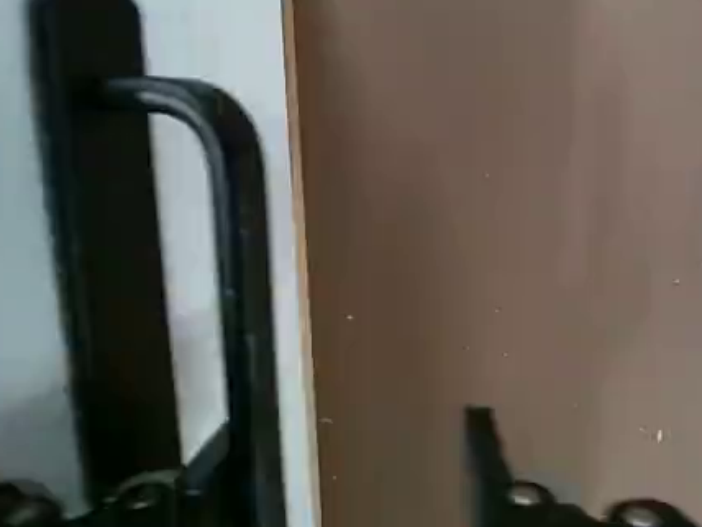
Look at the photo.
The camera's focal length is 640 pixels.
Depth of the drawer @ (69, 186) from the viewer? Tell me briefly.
Roughly 0.113 m.
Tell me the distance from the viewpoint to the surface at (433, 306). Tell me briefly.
I'd estimate 0.268 m.
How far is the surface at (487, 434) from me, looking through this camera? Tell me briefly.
I'd say 0.133 m.
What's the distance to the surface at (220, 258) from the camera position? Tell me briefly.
Around 0.111 m.
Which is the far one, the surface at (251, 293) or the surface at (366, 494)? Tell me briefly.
The surface at (366, 494).
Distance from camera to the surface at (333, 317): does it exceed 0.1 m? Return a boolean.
True
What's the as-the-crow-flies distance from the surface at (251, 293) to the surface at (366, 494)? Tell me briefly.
About 0.215 m apart.
